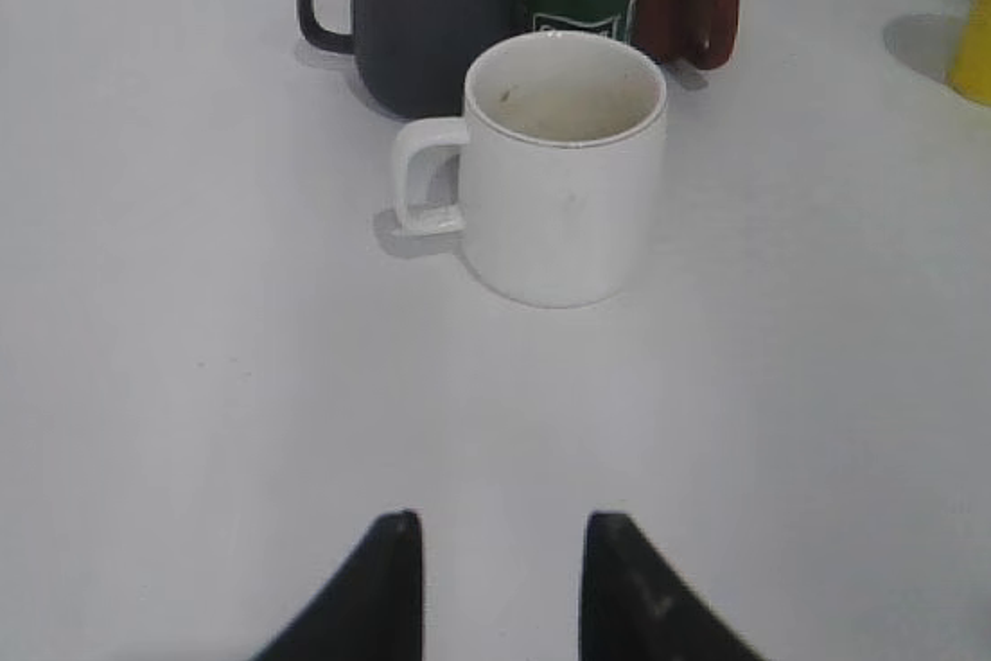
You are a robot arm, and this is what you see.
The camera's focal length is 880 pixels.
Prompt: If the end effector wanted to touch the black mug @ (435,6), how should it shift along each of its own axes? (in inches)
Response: 1.1 inches to the left / 2.7 inches up / 14.0 inches forward.

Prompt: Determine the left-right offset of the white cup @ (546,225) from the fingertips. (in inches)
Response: 0.9 inches to the right.

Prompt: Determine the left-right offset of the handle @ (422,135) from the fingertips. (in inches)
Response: 1.1 inches to the left.

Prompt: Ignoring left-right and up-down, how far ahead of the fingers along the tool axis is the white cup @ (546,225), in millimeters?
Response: 247 millimeters.

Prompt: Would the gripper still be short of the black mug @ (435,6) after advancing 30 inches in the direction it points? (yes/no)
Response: No.

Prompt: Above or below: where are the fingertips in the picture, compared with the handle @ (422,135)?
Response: Below.

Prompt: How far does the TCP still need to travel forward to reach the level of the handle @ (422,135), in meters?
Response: 0.261 meters.

